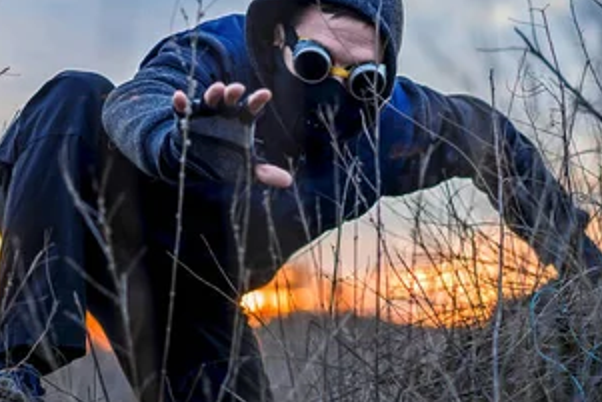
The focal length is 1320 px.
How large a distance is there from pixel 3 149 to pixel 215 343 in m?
0.91

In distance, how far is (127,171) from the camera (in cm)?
385

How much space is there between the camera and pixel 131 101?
349 cm

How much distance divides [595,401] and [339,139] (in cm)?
126

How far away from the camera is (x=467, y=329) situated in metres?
3.48

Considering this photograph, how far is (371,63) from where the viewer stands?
12.2 ft

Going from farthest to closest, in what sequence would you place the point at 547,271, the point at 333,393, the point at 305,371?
the point at 547,271 → the point at 333,393 → the point at 305,371

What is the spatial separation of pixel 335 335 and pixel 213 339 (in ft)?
5.18

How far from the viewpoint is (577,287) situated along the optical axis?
11.3 ft

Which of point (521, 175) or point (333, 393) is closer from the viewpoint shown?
point (333, 393)

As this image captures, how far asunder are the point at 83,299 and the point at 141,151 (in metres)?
0.50

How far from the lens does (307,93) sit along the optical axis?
12.6 feet

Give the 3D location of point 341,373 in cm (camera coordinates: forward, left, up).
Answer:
(278, -8, -36)

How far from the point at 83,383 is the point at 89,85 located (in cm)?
90

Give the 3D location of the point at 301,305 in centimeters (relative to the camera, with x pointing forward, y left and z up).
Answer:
(303, 0, -24)

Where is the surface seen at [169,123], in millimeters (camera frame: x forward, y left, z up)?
(3287, 330, 195)

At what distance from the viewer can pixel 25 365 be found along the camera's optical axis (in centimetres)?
323

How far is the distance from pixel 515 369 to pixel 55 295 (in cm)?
121

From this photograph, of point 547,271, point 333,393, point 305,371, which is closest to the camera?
point 305,371

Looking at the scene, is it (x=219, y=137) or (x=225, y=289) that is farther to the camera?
(x=225, y=289)

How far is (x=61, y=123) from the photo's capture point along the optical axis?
149 inches

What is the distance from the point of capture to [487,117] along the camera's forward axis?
431 centimetres

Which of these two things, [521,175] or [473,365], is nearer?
[473,365]
